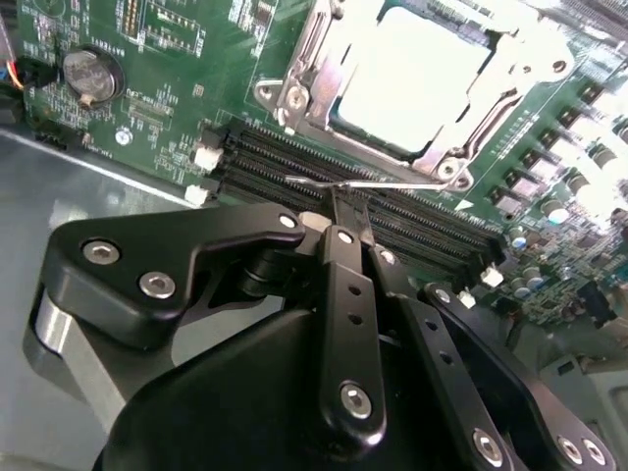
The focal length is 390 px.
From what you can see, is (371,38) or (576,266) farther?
(576,266)

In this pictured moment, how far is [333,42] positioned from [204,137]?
60mm

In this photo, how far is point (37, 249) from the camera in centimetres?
14.2

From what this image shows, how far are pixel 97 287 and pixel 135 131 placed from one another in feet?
0.413

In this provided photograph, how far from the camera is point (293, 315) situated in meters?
0.089

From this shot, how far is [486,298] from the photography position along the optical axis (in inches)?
8.76

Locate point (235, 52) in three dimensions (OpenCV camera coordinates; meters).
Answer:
(-0.030, -0.068, 0.147)

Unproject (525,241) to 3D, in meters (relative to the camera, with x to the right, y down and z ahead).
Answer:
(0.104, 0.005, 0.189)

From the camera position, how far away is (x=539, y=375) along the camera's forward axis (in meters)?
0.202

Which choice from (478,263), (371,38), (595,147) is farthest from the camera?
(478,263)

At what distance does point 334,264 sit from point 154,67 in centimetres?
11.3

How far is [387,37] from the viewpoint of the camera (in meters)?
0.131

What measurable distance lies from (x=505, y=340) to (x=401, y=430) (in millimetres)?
167

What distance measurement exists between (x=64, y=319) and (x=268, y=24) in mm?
118

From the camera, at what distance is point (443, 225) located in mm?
189

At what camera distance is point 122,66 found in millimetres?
154

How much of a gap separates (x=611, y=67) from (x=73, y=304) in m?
0.181

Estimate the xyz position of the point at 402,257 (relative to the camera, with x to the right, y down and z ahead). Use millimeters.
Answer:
(47, 13, 205)

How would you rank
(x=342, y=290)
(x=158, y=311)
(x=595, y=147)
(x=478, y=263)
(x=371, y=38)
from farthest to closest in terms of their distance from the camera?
(x=478, y=263) → (x=595, y=147) → (x=371, y=38) → (x=342, y=290) → (x=158, y=311)

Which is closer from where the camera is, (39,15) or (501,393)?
(501,393)

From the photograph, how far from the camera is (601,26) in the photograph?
5.08 inches

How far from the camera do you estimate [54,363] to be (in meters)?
0.078
